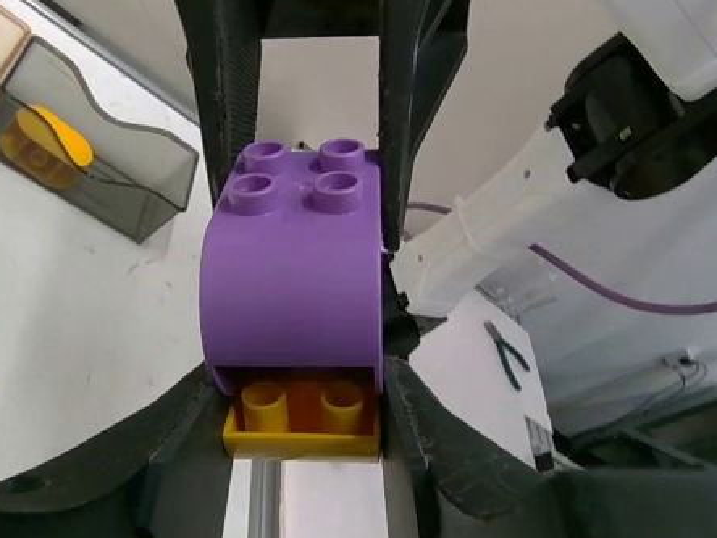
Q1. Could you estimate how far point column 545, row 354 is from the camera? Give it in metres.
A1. Approx. 1.350 m.

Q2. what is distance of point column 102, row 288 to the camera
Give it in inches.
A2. Approx. 19.6 in.

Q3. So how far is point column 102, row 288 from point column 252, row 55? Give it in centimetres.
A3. Approx. 38.4 cm.

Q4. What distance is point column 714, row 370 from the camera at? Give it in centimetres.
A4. Approx. 258.7 cm.

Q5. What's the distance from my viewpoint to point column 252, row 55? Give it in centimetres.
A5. Approx. 16.6 cm.

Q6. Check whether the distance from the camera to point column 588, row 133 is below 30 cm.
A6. No.

